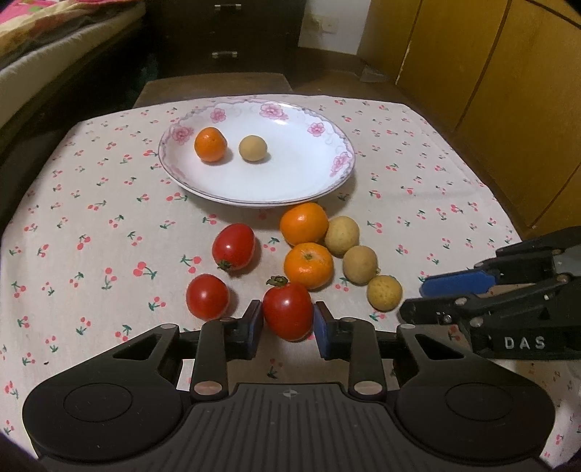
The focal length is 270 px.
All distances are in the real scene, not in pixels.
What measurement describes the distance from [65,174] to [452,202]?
1.499ft

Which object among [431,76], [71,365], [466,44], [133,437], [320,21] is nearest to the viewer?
[133,437]

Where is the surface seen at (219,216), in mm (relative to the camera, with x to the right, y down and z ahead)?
(-58, -24, 220)

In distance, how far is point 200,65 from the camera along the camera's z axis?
32.16 inches

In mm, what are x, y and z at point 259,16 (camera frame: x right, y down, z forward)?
(-110, -818, 710)

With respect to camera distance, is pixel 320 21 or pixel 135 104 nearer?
pixel 135 104

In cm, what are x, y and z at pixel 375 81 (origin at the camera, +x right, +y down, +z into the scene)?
(43.0, -82.2, 113.4)

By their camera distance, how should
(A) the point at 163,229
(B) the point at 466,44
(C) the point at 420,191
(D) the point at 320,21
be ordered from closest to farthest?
(A) the point at 163,229 → (C) the point at 420,191 → (B) the point at 466,44 → (D) the point at 320,21

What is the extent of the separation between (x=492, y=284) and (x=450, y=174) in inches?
8.71

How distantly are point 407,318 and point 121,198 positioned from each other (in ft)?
0.852

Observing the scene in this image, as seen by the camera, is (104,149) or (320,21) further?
(320,21)

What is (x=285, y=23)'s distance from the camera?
753mm

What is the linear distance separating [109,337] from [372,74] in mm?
1475

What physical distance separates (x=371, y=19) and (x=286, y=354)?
5.030 ft

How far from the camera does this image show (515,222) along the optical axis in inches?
23.04

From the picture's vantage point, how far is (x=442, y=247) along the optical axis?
238 millimetres

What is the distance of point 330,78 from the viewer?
3.879 feet

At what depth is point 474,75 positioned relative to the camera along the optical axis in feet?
1.943

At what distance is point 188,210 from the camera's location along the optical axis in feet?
0.718

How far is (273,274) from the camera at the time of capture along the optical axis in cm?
19.8

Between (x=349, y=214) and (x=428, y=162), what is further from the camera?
(x=428, y=162)

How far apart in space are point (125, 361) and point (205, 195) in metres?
0.140

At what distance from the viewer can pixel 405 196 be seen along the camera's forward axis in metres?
0.273
